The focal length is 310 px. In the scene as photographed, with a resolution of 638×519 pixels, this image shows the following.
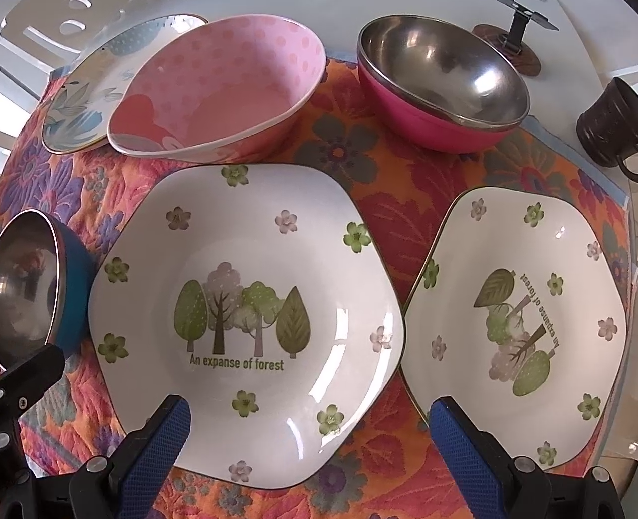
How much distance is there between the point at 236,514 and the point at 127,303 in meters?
0.168

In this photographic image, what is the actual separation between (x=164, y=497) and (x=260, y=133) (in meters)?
0.254

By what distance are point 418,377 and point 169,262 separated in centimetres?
17.1

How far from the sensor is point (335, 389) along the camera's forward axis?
159 mm

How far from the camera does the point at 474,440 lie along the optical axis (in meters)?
0.072

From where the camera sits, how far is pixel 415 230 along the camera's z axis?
0.199 meters

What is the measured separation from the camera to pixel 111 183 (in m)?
0.219

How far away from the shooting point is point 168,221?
0.187 metres

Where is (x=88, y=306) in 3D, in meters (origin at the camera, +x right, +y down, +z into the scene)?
(-0.153, 0.025, 0.164)

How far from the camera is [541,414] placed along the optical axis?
160 millimetres

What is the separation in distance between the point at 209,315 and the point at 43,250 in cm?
14.8

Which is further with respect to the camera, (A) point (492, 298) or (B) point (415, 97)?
(A) point (492, 298)

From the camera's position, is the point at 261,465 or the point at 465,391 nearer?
the point at 261,465

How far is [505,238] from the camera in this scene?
18.0 centimetres

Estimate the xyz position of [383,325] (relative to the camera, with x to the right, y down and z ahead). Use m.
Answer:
(0.033, 0.032, 0.152)

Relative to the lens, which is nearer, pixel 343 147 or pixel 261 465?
pixel 261 465

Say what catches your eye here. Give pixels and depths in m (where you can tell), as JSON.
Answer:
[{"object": "dark mug", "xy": [618, 124]}, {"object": "forest plate", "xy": [247, 319], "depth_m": 0.184}, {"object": "pink dotted bowl", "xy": [222, 84], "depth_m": 0.223}, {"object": "magenta bowl", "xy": [443, 79], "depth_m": 0.196}, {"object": "floral cloth", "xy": [378, 510], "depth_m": 0.155}]

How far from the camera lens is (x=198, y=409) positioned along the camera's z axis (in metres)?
0.170
